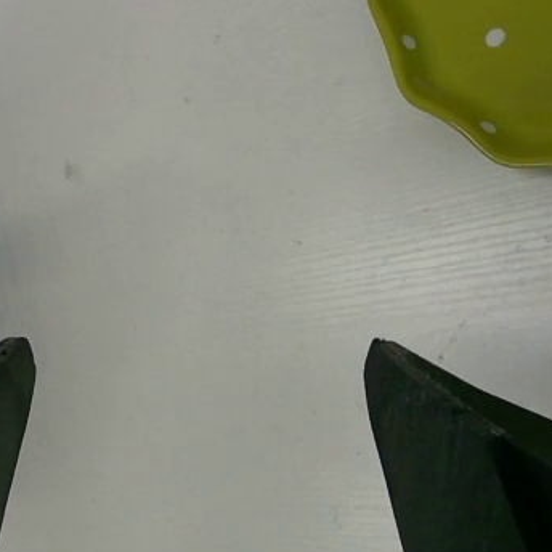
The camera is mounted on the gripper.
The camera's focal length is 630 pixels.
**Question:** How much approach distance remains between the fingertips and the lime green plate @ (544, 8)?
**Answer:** The axial distance from the jaws to the lime green plate @ (544, 8) is 6.3 inches.

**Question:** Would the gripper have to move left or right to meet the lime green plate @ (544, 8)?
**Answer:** With the gripper as reference, the lime green plate @ (544, 8) sits to the right.

